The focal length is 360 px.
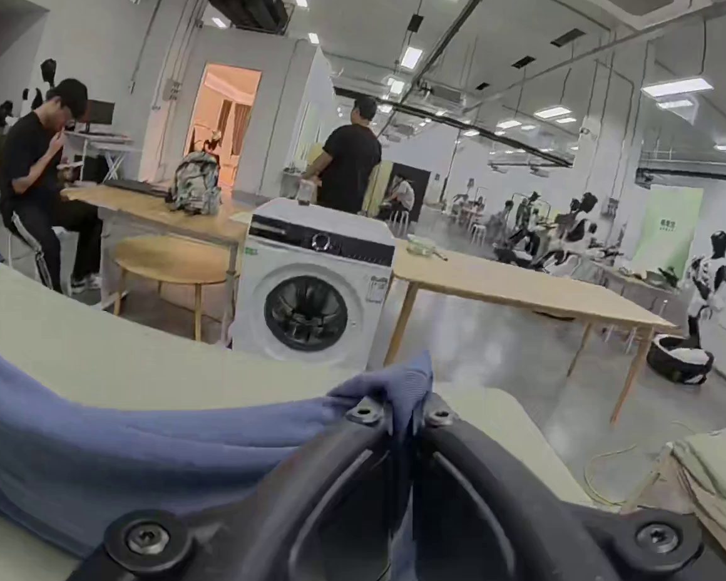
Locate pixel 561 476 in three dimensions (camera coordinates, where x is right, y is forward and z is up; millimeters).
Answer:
(442, 677, -453)

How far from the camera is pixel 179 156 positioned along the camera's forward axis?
568.8 centimetres

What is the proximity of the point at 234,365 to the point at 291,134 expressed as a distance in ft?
18.716

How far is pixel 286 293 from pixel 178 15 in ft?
19.536

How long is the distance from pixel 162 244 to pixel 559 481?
2101 mm

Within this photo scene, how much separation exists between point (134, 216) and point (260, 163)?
16.299ft

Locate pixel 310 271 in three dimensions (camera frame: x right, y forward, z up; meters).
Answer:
(-0.205, 1.389, 0.072)

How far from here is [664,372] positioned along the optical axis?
2.615 metres

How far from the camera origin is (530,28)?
5.560 metres

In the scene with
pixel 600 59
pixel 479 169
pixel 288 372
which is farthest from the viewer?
pixel 479 169

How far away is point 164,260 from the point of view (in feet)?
5.447

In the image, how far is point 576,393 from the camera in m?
2.248

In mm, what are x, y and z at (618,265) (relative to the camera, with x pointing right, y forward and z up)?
(3525, 4072, 247)

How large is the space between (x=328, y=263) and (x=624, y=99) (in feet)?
22.427

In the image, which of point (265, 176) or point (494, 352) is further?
point (265, 176)

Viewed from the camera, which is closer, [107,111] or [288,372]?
[288,372]

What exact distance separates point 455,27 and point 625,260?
4395mm

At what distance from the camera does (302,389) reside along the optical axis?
855 millimetres

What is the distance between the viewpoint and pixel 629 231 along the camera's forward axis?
5.361m

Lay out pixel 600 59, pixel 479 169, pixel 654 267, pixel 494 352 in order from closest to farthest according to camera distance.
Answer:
pixel 494 352
pixel 654 267
pixel 600 59
pixel 479 169

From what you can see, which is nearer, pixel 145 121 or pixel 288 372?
pixel 288 372

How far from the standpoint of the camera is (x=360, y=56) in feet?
23.656

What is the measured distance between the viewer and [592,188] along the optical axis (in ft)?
17.438
